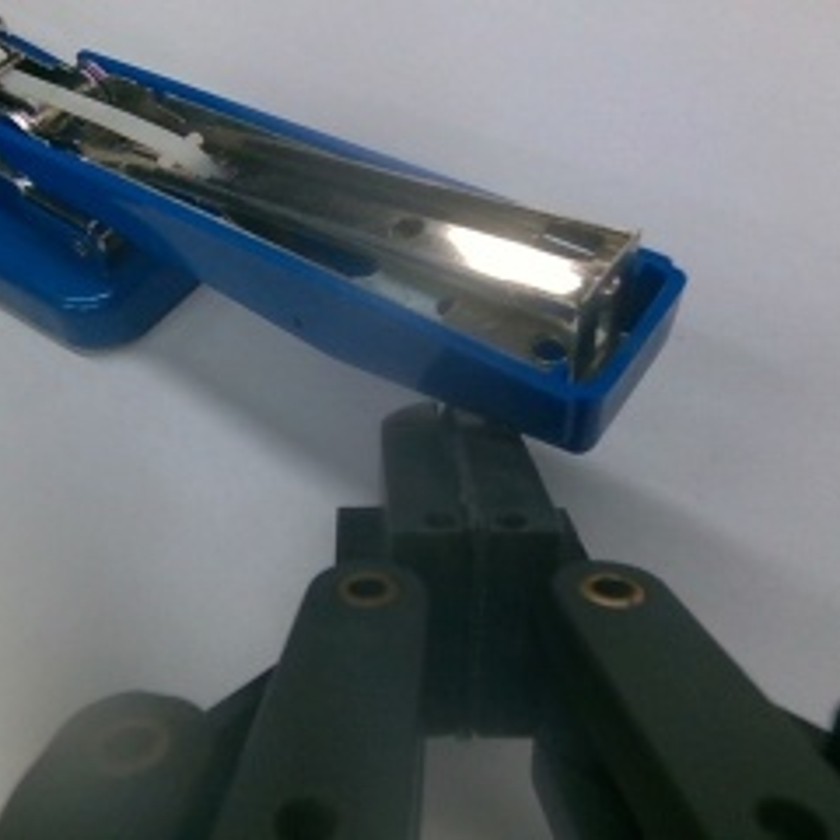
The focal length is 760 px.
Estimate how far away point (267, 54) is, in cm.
18.8
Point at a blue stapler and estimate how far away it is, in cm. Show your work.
Position in the image: (92, 187)
Endpoints: (87, 347), (178, 86)
Size in the image = sqrt((178 - 87)^2 + (347 - 86)^2) = 276 px
Real size ≈ 4.7 cm
Depth = focal length * real size / size in the image = 760 * 4.7 / 276 = 12.9 cm
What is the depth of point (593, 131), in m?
0.166
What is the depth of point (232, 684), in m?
0.105
